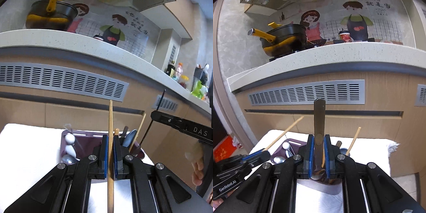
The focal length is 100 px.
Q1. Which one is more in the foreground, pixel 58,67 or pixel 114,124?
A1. pixel 58,67

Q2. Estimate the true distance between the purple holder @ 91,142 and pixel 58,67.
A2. 23.9 cm

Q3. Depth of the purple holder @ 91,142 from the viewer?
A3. 22.9 cm

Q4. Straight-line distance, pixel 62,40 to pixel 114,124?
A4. 38.7 cm

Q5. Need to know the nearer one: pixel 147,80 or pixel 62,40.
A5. pixel 62,40

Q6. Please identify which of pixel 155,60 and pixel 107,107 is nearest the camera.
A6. pixel 107,107

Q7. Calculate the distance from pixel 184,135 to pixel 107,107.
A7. 65.8 cm

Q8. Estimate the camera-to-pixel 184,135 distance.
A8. 58.2 cm

